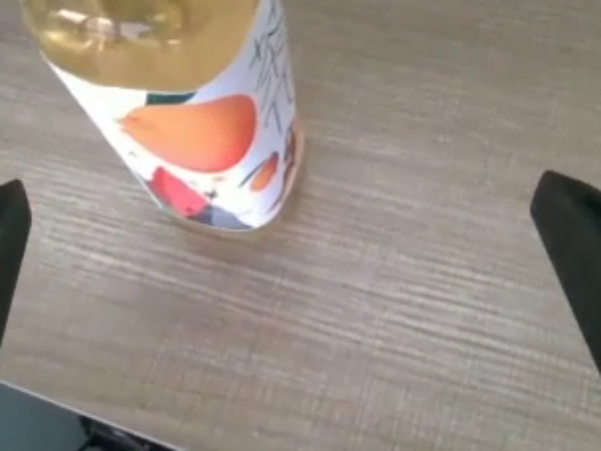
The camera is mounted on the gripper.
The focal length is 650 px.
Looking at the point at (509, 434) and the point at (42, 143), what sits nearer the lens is the point at (509, 434).
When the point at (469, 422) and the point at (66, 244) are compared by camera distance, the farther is the point at (66, 244).
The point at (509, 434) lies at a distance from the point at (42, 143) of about 240 mm.
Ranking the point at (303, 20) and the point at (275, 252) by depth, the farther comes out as the point at (303, 20).
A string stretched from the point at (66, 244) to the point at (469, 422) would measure 183 mm.
